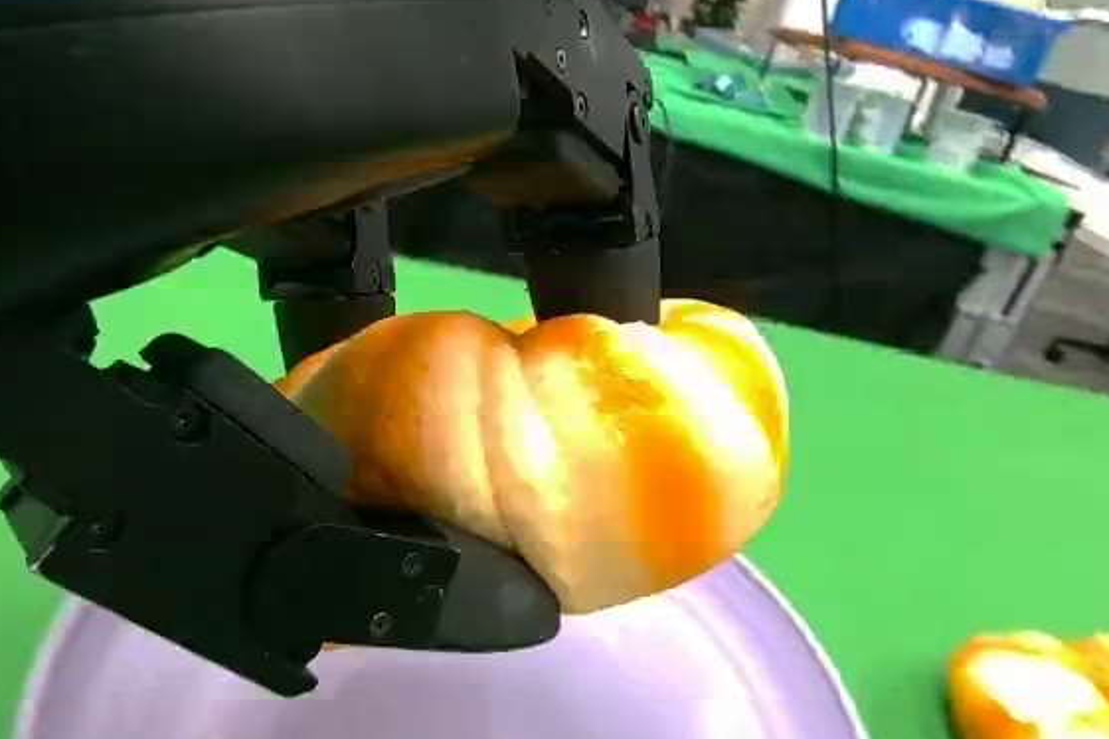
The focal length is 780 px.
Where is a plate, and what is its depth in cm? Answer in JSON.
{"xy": [688, 706], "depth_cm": 21.9}
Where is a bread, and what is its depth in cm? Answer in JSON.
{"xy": [1052, 716], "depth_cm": 21.5}
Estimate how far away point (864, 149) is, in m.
0.824
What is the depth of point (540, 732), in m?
0.203
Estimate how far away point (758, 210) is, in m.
0.825
